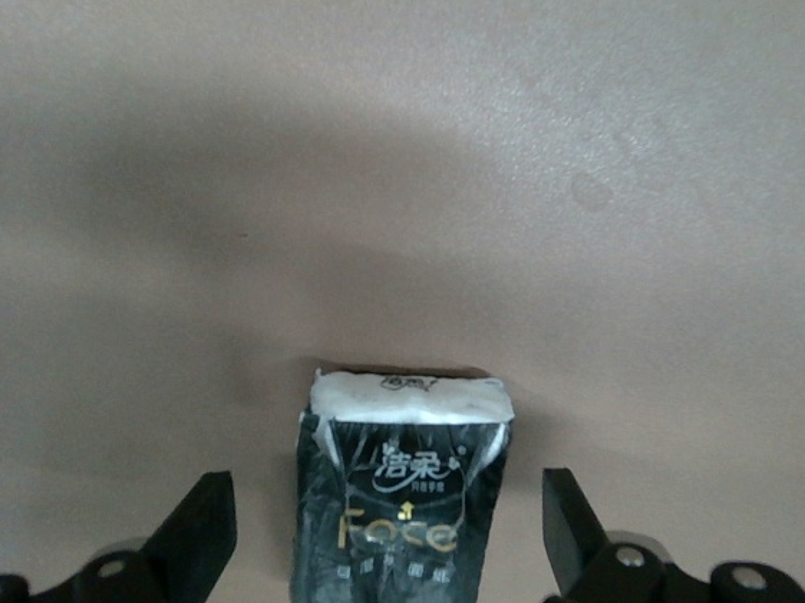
Input: Give me the fingertip distance to the dark foil packet at (401,508). (Unit: cm) A rough figure will do. Answer in JSON.
Output: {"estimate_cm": 3}
